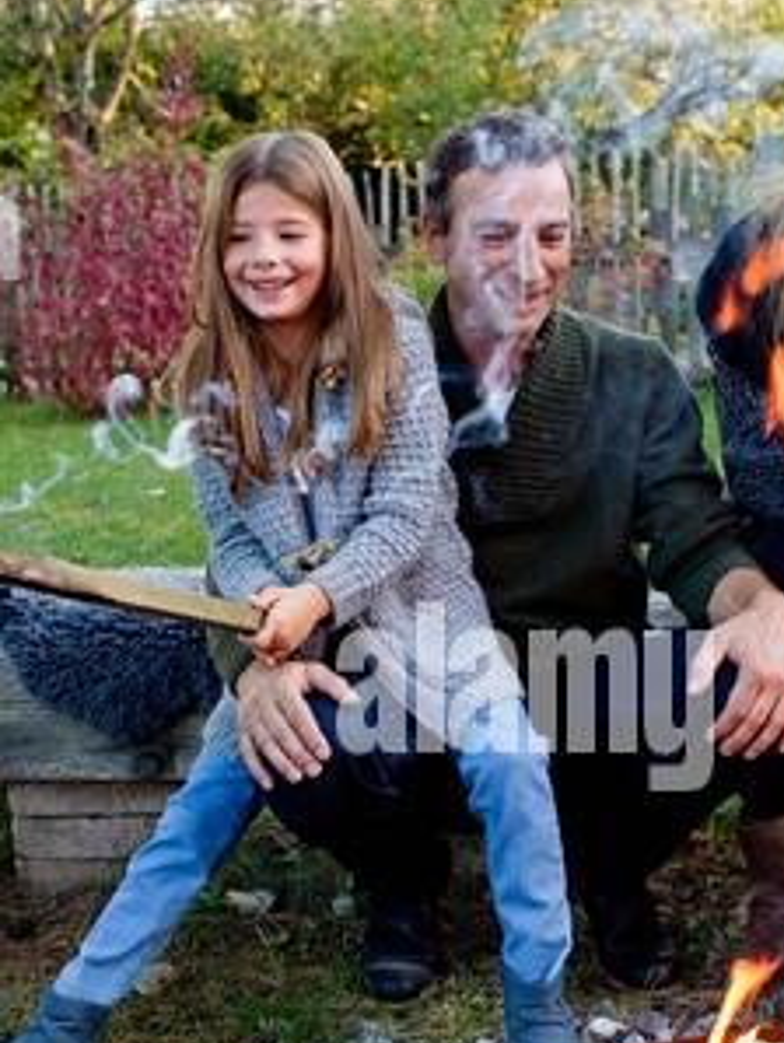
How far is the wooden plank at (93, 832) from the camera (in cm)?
404.3
